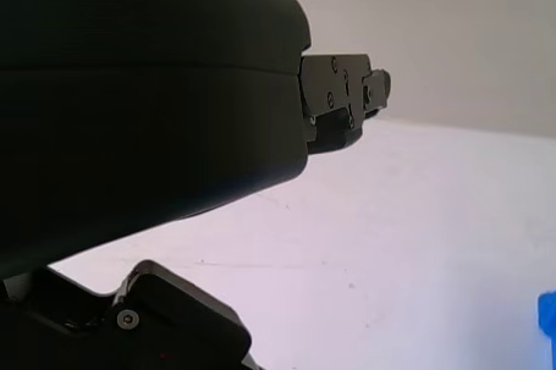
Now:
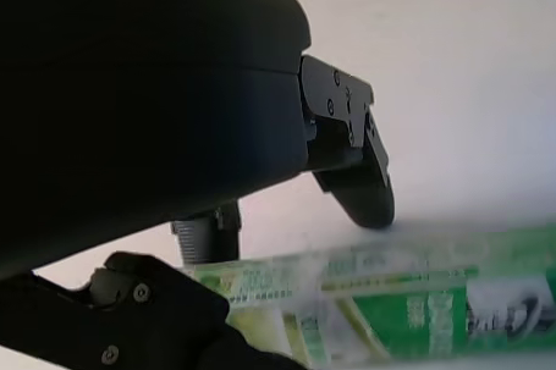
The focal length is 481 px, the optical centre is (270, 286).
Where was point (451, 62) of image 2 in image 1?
[443, 256]
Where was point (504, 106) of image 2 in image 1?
[478, 311]
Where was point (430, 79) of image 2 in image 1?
[424, 266]
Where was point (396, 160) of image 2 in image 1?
[383, 335]
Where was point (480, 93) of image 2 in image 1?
[462, 293]
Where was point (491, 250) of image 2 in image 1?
out of view
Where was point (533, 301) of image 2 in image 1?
out of view
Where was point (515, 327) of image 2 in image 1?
out of view
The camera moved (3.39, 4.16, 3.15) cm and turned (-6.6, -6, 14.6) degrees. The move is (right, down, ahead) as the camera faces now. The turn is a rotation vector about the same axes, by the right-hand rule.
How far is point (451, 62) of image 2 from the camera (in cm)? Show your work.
Same point in image 1: (443, 256)
Lens distortion: small
With the camera's turn undone = (443, 256) rotated by (6.6, 6, -14.6) degrees = (484, 145)
Disparity in y = 145 - 62 = 83 px
Pixels from centre = 145 - 286 = -141 px
Depth = (focal length * move down - pixels from centre * move ahead) / disparity = (481 * 4.16 - (-141) * 3.15) / 83 = (2000.96 - (-444.15)) / 83 = 2445.11 / 83 = 29.5 cm
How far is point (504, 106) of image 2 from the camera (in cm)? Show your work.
Same point in image 1: (478, 311)
Lens distortion: small
With the camera's turn undone = (478, 311) rotated by (6.6, 6, -14.6) degrees = (534, 193)
Disparity in y = 193 - 106 = 87 px
Pixels from centre = 193 - 286 = -93 px
Depth = (focal length * move down - pixels from centre * move ahead) / disparity = (481 * 4.16 - (-93) * 3.15) / 87 = (2000.96 - (-292.95)) / 87 = 2293.91 / 87 = 26.4 cm
